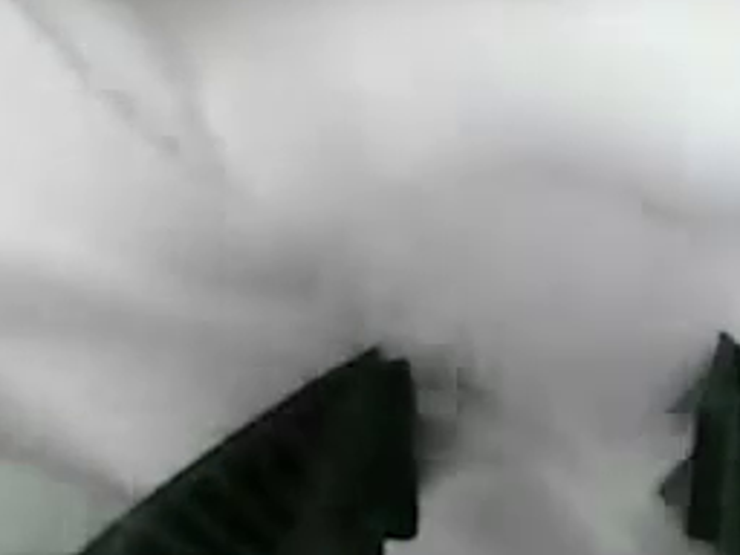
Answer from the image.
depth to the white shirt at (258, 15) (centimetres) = 14
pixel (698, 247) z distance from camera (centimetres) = 14
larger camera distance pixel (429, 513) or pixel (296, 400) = pixel (429, 513)
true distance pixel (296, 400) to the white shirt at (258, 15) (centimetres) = 4
